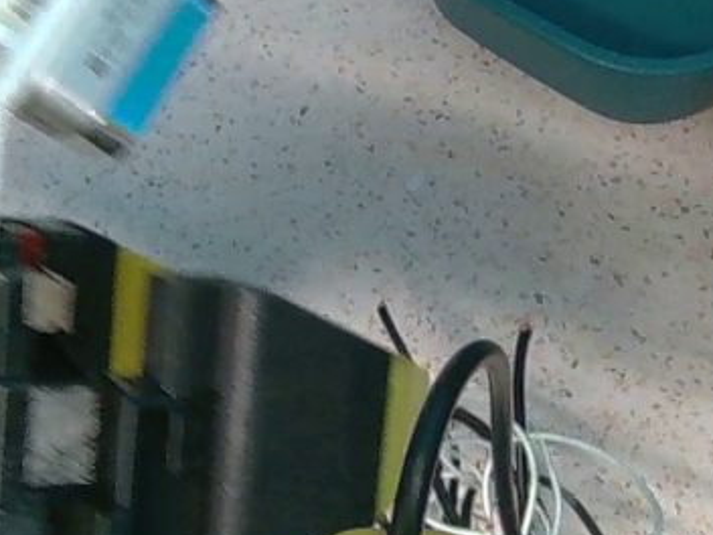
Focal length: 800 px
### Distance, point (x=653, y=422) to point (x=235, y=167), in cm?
Between point (x=653, y=422) and point (x=235, y=167), the distance is 20.6 centimetres.

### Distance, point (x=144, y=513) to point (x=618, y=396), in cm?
Between point (x=144, y=513) and point (x=618, y=396), the distance is 20.1 centimetres.

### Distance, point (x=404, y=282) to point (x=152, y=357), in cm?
Between point (x=404, y=282) and point (x=152, y=357), the distance is 18.5 centimetres.

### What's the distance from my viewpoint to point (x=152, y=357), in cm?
The distance between the lens and point (x=152, y=357) is 14.9 centimetres.

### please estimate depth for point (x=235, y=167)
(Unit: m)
The camera sees point (x=235, y=167) at a depth of 0.360 metres.

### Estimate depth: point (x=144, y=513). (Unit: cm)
The z-distance from the camera to point (x=144, y=513) is 14.4 centimetres.

